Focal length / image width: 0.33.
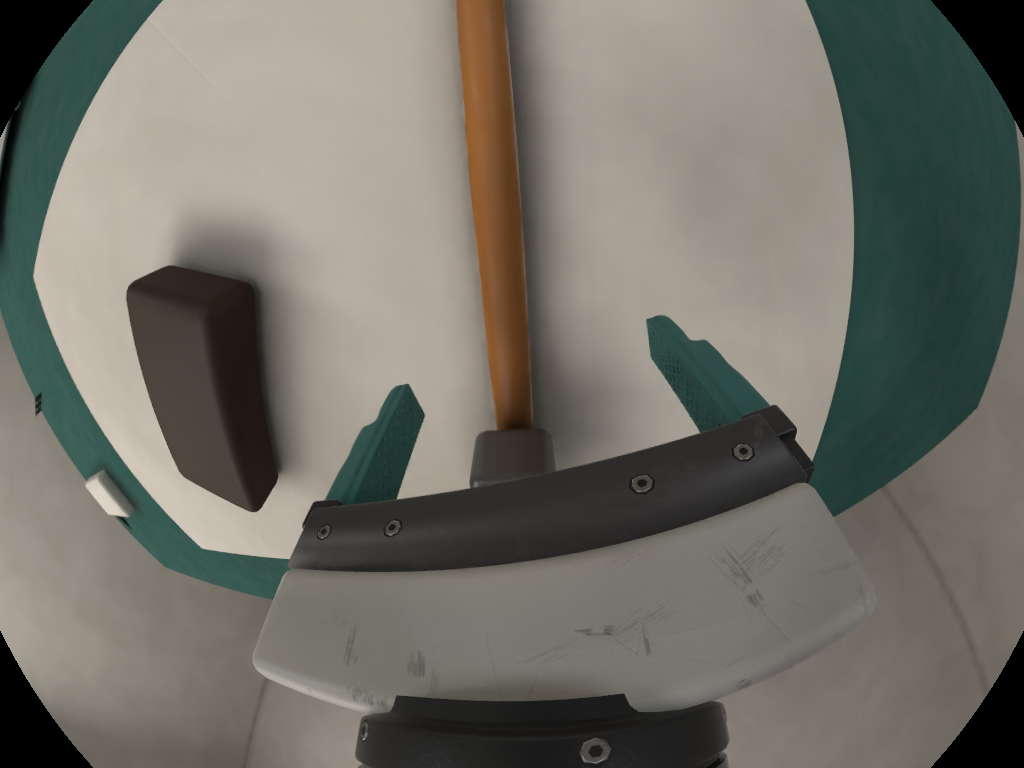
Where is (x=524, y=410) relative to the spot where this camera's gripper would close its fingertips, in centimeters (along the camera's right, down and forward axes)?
(0.1, 2.4, 6.9)

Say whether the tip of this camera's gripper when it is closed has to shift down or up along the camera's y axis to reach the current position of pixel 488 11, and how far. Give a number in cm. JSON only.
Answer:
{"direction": "up", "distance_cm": 17.6}

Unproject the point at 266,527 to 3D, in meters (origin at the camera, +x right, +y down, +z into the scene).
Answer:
(-0.348, 0.203, 0.368)

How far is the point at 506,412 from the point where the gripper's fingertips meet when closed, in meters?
0.072

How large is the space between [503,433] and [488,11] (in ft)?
0.794

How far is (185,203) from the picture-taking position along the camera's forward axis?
0.504 ft

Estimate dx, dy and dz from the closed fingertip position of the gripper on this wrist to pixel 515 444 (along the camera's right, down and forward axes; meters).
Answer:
(-0.005, 0.042, 0.048)

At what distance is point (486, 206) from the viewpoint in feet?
0.505

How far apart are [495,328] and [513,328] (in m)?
0.010

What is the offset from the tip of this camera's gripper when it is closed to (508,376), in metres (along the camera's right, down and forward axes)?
(-0.009, 0.002, 0.053)

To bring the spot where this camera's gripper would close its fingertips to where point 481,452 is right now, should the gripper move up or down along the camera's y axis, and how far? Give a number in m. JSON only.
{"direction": "down", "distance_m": 0.046}

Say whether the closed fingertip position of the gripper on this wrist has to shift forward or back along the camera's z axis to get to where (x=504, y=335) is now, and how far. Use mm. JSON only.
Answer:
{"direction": "forward", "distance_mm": 39}

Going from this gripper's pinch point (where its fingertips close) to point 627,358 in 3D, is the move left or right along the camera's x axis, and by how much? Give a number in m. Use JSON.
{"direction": "right", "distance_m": 0.072}

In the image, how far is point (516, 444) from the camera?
20.0 centimetres

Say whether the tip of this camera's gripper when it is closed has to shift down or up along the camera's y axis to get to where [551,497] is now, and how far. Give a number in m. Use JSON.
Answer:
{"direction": "down", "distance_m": 0.027}

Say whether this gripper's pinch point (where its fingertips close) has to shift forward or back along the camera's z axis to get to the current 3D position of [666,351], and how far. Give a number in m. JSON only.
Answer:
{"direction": "back", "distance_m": 0.034}

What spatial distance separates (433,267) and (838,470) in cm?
56.6

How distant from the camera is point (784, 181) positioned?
0.150 meters

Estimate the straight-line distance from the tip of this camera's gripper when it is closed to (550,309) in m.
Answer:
0.071

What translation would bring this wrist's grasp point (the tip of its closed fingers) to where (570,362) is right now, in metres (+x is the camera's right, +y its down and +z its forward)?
(0.032, -0.008, 0.076)
